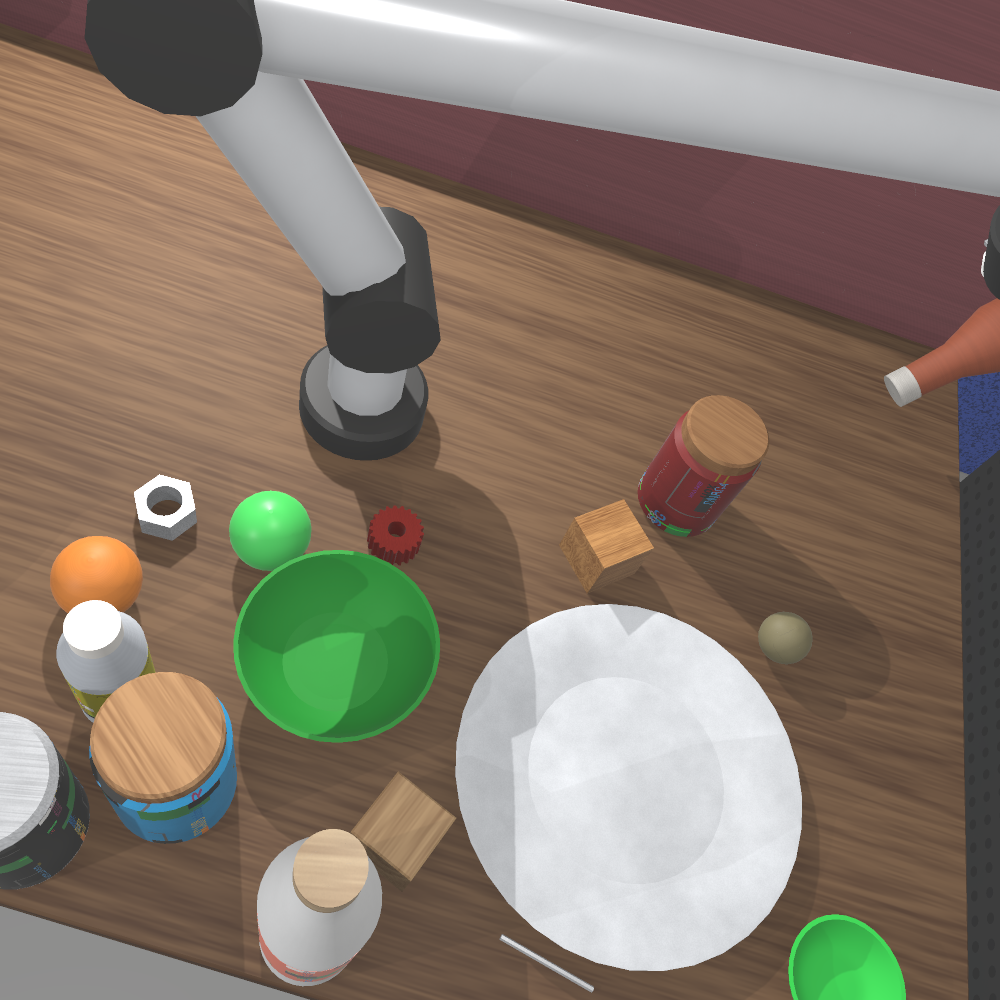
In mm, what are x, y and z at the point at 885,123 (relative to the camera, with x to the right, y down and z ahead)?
(218, -213, 539)

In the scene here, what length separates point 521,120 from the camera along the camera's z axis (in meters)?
0.857

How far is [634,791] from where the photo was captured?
0.661m

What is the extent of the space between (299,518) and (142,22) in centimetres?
32.8

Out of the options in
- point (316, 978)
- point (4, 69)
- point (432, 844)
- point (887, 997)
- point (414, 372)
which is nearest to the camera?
point (316, 978)

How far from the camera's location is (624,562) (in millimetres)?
709

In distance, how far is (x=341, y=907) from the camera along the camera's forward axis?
0.385m

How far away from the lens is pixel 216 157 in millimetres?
882

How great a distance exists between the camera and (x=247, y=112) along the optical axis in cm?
48.4

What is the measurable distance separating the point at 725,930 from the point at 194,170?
2.495 ft

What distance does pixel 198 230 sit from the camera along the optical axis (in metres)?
0.834

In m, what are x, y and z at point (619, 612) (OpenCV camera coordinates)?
(0.090, 0.084, 0.714)

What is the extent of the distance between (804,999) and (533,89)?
1.889 ft

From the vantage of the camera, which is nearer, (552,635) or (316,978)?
(316,978)

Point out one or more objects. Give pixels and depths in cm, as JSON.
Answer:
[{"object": "cube", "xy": [605, 545], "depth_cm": 70.6}, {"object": "bottle", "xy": [317, 907], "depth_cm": 38.0}]

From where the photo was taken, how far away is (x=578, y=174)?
89.0cm

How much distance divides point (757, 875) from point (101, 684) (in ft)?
1.434

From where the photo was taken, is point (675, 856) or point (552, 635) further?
point (552, 635)
